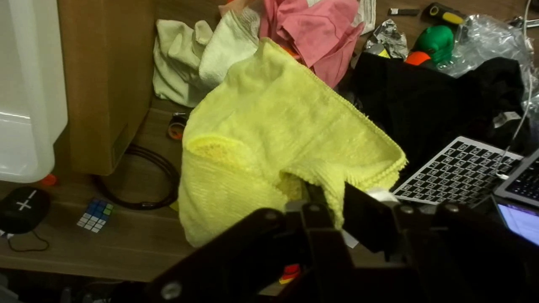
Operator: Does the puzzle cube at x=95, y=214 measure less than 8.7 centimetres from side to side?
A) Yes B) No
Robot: A
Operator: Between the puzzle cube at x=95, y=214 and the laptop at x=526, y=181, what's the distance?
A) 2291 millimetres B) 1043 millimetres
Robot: B
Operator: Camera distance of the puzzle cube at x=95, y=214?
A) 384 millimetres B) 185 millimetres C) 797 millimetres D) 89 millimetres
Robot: C
